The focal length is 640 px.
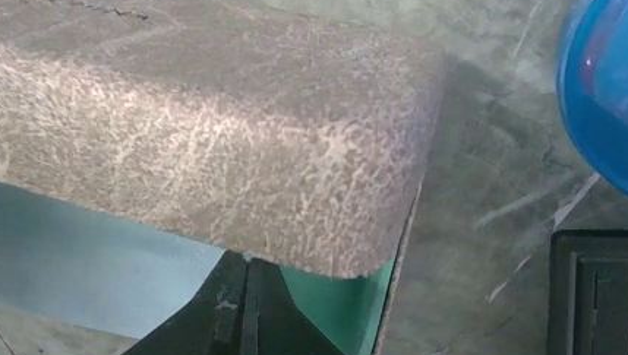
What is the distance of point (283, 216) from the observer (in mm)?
70

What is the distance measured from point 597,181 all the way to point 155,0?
10.0 centimetres

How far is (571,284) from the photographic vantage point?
0.127m

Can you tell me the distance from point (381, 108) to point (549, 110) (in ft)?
0.260

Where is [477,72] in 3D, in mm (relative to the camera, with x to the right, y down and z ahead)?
(36, -23, 142)

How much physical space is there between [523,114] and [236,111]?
0.091 meters

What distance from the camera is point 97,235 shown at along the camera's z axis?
0.169 meters

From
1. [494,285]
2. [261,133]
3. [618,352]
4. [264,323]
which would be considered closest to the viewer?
[261,133]

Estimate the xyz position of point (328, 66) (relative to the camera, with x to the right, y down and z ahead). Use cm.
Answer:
(0.2, -1.5, 8.9)

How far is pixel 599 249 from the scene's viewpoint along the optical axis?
12.5 centimetres

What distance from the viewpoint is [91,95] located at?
71mm

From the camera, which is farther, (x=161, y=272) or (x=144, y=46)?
(x=161, y=272)

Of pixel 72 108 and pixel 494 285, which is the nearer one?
pixel 72 108

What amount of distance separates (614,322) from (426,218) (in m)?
0.045

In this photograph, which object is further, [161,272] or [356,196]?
[161,272]

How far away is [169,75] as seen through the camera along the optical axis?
74 mm

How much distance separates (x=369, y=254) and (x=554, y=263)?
7.1 cm

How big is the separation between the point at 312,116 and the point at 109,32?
0.122 ft

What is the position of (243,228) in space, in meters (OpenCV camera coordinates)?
(-0.008, 0.006, 0.071)

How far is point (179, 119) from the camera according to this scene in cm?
6.9

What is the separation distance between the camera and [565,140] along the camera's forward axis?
141mm

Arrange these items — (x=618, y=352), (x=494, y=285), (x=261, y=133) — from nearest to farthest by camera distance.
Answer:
1. (x=261, y=133)
2. (x=618, y=352)
3. (x=494, y=285)

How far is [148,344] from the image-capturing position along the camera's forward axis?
90 millimetres
